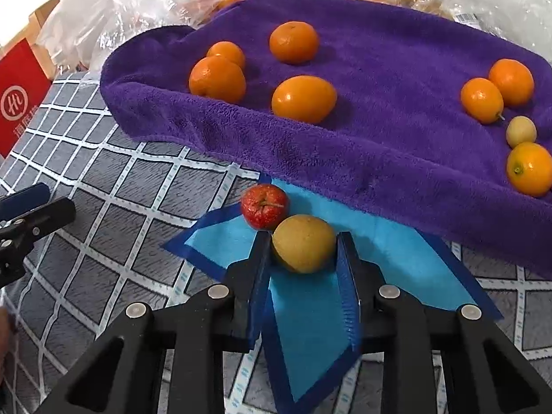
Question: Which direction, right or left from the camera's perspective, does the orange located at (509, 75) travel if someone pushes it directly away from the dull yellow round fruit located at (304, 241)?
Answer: right

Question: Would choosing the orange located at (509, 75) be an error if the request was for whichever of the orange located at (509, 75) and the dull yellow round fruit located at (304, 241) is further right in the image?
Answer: no

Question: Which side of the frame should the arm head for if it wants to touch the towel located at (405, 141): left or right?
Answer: right

